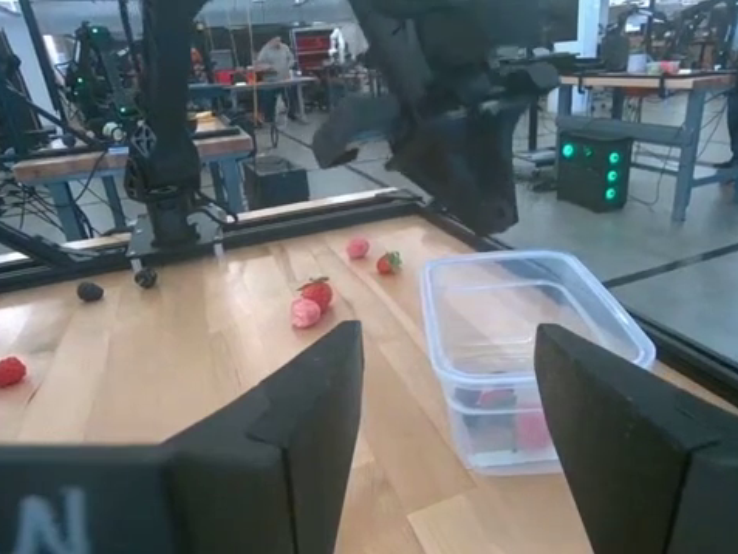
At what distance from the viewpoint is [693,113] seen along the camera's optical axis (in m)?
2.81

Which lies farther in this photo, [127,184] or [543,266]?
[127,184]

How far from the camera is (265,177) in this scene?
2675mm

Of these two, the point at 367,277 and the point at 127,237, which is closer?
the point at 367,277

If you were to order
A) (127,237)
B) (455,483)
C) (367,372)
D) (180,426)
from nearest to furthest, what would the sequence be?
(455,483) → (180,426) → (367,372) → (127,237)

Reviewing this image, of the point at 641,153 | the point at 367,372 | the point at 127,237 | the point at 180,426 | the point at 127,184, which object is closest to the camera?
the point at 180,426

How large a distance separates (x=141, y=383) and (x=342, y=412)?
403mm

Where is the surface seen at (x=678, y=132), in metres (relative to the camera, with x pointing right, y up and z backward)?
(1.860, 0.869, -2.889)

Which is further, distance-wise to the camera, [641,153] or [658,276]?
[641,153]

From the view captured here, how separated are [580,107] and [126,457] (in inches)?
161.19

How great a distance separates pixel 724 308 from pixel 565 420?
99.31 inches

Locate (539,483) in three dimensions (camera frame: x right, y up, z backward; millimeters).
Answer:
(102, -124, -295)

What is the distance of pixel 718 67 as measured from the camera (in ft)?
9.49

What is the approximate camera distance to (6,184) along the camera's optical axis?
1.93 meters

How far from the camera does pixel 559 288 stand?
395mm

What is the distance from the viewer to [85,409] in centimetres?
41.1

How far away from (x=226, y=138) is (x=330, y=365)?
2.15 m

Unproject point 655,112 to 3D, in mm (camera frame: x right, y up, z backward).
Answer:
(2134, 1228, -3594)

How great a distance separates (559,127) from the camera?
345.8cm

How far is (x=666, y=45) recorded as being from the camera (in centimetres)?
302.7

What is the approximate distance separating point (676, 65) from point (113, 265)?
3.40 meters

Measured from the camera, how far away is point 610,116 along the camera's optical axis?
354.4cm

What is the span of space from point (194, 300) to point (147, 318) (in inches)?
2.09
